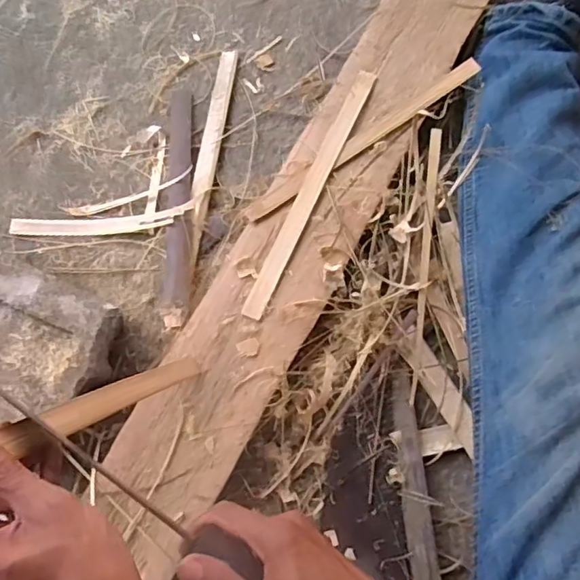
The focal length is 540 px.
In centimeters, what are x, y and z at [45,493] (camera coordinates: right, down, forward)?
(-13.4, 11.2, 29.8)

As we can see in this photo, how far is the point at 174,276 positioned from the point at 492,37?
1.619 ft

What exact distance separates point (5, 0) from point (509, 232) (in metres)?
0.790

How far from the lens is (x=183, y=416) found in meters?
0.590

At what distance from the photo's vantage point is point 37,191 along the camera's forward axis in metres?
0.736

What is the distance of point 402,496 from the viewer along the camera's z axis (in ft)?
1.934

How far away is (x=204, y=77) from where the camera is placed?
0.760m

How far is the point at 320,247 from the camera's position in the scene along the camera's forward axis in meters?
0.629

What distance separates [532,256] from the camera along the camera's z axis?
553mm

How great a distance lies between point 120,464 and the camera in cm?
57.3

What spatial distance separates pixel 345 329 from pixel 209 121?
34.1cm

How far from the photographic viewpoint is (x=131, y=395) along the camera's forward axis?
0.470 m

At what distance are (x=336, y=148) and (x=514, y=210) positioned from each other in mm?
218

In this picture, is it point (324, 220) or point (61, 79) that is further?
point (61, 79)

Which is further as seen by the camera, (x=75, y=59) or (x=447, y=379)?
(x=75, y=59)

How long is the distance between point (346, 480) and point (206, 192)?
15.23 inches

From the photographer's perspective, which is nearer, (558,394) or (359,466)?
(558,394)

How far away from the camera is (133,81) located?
2.522 ft

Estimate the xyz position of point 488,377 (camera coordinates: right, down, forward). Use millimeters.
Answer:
(185, 82, 505)

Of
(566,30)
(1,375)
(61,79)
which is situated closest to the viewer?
(1,375)

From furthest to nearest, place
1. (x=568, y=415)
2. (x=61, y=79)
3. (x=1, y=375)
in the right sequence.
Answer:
(x=61, y=79) > (x=1, y=375) > (x=568, y=415)

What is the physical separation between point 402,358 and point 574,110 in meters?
0.356

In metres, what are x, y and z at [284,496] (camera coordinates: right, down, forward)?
(-0.006, 0.229, 0.603)
